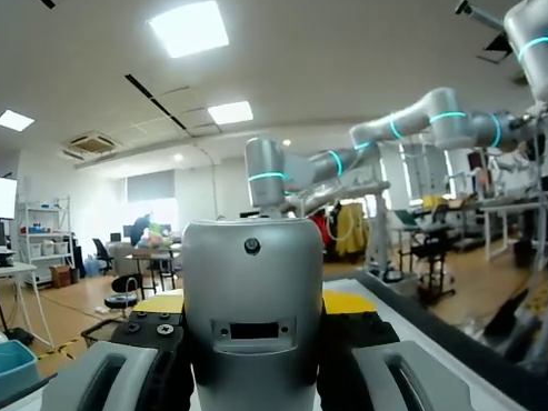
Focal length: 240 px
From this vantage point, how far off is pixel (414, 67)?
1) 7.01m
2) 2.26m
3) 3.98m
2
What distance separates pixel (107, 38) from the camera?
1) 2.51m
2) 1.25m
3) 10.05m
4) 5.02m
2
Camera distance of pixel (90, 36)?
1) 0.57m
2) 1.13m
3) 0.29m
2
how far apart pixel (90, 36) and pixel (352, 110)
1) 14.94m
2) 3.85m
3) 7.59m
2
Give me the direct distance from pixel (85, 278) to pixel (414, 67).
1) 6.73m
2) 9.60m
1
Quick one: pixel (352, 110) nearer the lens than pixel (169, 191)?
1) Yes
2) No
1
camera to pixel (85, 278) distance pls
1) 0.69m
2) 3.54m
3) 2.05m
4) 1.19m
2
